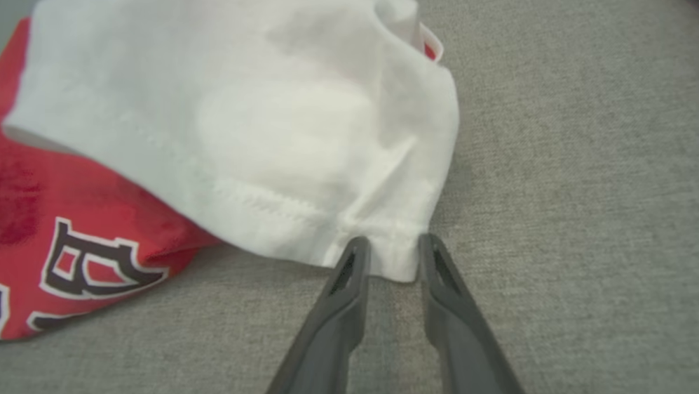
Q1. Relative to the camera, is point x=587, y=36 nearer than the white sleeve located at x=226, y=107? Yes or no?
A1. no

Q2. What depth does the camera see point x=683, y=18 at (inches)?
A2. ~5.4 inches

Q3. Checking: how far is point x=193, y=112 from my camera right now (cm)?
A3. ~10.4 centimeters

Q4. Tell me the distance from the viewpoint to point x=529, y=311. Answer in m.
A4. ~0.087 meters

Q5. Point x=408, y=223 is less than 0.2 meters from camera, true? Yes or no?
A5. yes

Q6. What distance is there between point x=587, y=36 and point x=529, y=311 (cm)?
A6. ~13.2 centimeters

